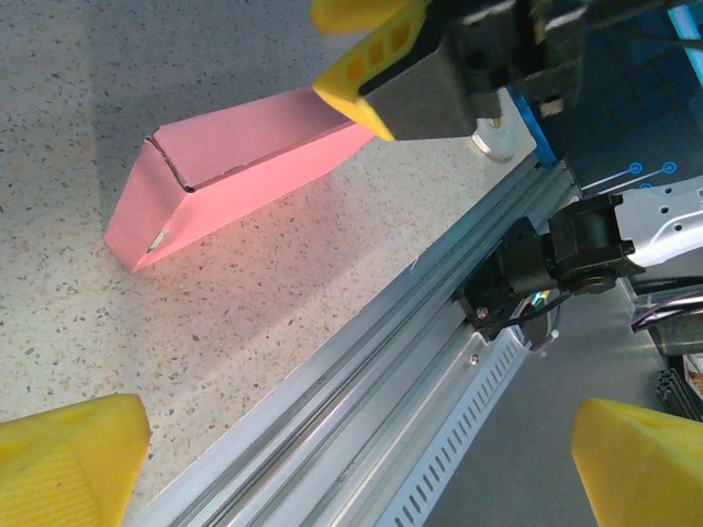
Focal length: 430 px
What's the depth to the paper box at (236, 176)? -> 19.3 cm.
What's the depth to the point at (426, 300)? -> 43.3 cm.
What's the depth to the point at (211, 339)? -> 29.1 cm.
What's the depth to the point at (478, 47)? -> 14.3 cm.
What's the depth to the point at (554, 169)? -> 69.3 cm.
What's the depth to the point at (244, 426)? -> 29.2 cm.
